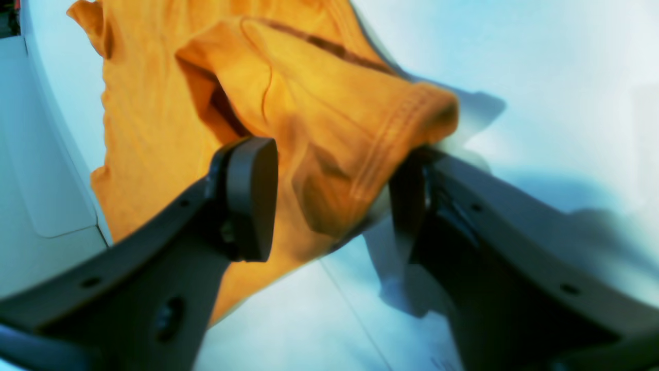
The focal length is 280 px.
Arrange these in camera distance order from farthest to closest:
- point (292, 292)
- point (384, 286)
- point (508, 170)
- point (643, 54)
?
1. point (292, 292)
2. point (384, 286)
3. point (508, 170)
4. point (643, 54)

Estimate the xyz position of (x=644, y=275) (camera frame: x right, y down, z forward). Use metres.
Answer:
(0.086, 0.024, 0.075)

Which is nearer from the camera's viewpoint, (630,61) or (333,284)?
(630,61)

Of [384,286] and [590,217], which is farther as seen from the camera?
[384,286]

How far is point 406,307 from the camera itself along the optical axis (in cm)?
12.8

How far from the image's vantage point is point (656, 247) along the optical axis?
0.072 meters

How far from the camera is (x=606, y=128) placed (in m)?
0.072

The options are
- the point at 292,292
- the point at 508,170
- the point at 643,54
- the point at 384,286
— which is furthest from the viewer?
the point at 292,292

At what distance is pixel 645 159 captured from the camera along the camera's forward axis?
0.068 metres

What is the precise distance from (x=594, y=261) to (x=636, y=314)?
48 millimetres

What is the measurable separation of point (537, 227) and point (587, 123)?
33 millimetres

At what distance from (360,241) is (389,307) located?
0.115ft

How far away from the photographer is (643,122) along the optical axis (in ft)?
0.221

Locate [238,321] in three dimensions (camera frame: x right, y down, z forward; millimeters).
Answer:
(-84, 125, 258)

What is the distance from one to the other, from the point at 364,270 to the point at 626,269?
0.298 ft

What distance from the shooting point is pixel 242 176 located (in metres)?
0.084

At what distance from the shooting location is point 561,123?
0.256 ft

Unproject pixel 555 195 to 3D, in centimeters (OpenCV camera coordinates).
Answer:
(6.7, 0.3, 8.4)

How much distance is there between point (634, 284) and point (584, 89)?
0.056 meters

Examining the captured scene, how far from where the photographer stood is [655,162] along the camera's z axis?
6.7cm

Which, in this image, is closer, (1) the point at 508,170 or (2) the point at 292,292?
(1) the point at 508,170

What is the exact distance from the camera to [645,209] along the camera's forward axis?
0.233ft
